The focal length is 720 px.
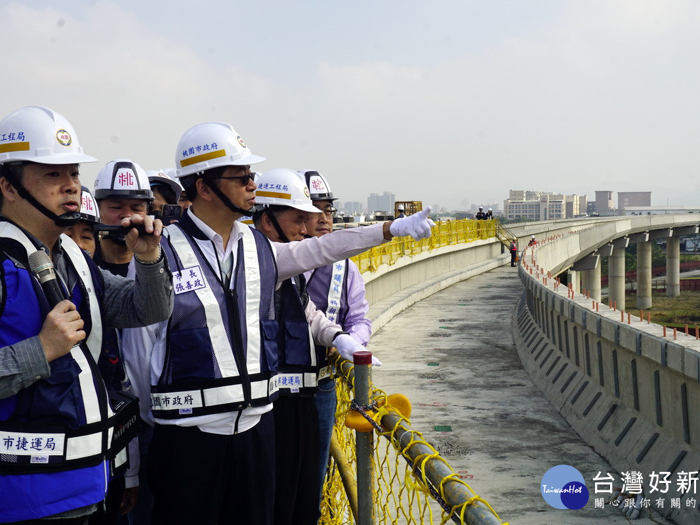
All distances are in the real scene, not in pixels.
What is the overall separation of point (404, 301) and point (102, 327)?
52.1 ft

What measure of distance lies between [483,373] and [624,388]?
418cm

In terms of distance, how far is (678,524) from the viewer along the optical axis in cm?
536

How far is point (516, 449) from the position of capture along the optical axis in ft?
24.6

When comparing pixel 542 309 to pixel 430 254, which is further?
pixel 430 254

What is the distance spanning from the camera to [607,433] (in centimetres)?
712

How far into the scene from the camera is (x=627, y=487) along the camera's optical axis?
244 inches

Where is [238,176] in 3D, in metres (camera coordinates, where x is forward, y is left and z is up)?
(3.37, 0.52, 0.40)

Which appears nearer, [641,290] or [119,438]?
[119,438]

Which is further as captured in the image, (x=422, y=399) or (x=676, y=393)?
(x=422, y=399)

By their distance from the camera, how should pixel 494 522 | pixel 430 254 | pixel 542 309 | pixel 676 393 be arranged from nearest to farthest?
pixel 494 522, pixel 676 393, pixel 542 309, pixel 430 254

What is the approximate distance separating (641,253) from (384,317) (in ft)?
232

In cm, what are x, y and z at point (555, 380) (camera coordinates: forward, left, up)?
(937, -267, -153)

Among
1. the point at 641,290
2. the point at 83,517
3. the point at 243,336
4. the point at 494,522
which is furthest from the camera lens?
the point at 641,290

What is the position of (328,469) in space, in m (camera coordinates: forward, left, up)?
(5.04, 0.15, -1.45)

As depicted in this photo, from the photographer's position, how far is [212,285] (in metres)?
3.05

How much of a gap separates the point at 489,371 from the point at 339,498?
255 inches

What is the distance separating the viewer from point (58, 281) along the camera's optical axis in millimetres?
2524

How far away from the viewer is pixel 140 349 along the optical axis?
10.1 feet

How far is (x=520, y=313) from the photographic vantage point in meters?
15.2

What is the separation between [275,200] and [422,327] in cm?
1115

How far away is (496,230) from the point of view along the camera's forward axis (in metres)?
38.1

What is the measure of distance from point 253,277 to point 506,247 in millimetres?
38173
